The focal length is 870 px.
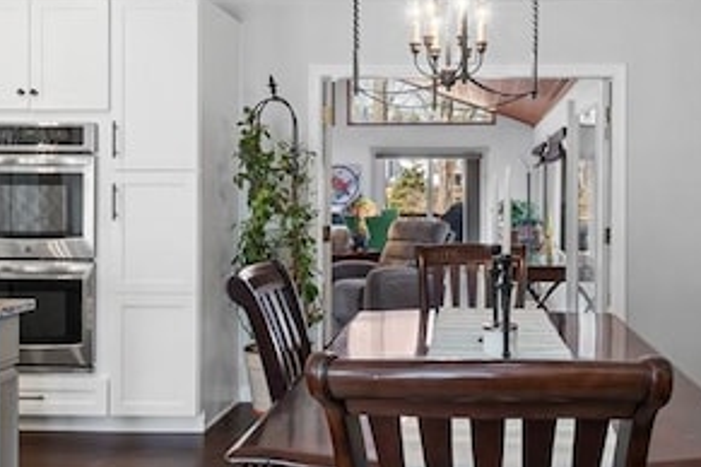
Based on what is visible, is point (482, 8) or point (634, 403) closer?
point (634, 403)

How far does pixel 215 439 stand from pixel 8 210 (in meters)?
1.49

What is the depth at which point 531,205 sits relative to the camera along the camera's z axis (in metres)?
10.6

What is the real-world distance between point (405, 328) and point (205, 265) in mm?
1943

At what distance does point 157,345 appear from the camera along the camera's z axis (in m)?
4.39

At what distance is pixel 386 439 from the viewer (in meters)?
1.11

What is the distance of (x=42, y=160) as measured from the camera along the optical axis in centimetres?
436

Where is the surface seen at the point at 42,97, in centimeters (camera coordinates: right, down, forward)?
(-147, -66, 437)

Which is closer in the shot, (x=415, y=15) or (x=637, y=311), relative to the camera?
(x=415, y=15)

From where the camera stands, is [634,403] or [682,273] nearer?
[634,403]

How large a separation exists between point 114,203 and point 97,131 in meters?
0.36

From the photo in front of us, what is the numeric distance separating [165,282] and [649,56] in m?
2.86

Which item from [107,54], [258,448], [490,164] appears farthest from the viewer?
[490,164]

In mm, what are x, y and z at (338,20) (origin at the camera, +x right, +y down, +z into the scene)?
(-60, -1212, 4939)

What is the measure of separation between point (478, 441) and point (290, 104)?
4.07m

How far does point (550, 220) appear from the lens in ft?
25.6

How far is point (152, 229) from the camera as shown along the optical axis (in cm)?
436

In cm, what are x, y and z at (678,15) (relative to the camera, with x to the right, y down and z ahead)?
(184, -122, 468)

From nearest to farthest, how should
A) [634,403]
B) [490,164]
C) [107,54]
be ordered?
[634,403] < [107,54] < [490,164]

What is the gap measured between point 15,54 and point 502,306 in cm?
305

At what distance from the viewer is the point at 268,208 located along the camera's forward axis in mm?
4665

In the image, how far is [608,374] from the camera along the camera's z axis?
3.19 ft

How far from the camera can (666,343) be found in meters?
4.76
